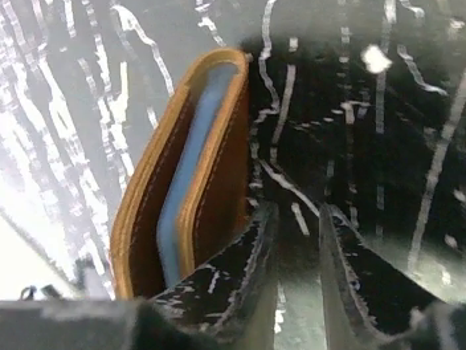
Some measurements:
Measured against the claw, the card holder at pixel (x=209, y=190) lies left.
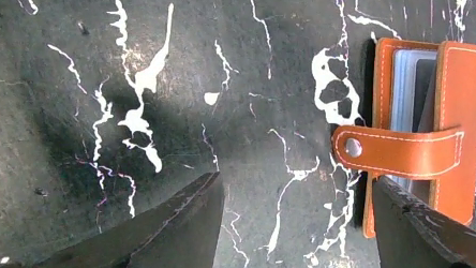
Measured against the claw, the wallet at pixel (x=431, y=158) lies right.
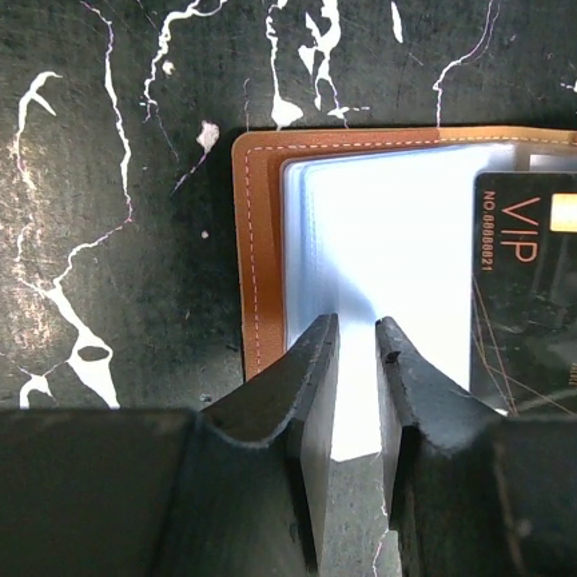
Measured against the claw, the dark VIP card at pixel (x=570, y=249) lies right.
